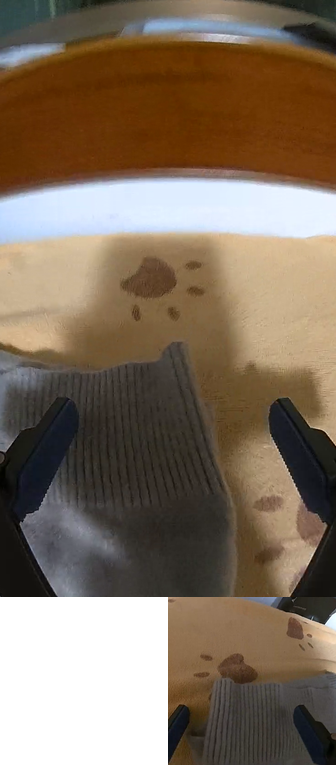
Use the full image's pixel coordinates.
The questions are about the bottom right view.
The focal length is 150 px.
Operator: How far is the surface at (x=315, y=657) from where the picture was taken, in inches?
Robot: 8.2 inches
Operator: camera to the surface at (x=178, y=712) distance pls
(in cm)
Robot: 9.2 centimetres
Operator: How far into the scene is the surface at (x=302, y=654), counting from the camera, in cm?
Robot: 19.9 centimetres
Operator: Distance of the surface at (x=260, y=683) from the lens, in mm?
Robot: 152 millimetres
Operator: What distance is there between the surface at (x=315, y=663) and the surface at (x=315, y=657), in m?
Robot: 0.013 metres
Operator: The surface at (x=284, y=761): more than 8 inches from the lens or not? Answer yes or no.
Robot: no
